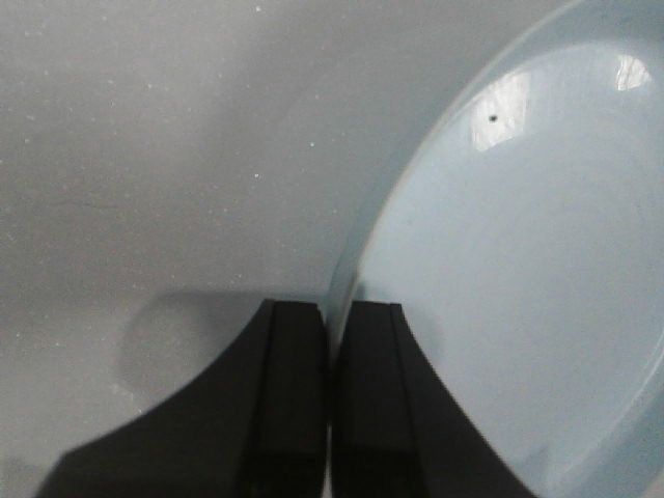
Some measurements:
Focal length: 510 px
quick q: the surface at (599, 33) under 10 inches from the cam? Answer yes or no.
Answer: yes
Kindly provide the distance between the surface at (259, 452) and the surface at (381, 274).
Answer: 2.9 inches
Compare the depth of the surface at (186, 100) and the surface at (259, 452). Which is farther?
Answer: the surface at (186, 100)
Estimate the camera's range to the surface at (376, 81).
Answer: 5.8 inches
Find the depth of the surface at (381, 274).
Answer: 5.4 inches
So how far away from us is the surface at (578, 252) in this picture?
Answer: 6.5 inches
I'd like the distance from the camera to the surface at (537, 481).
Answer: 7.3 inches
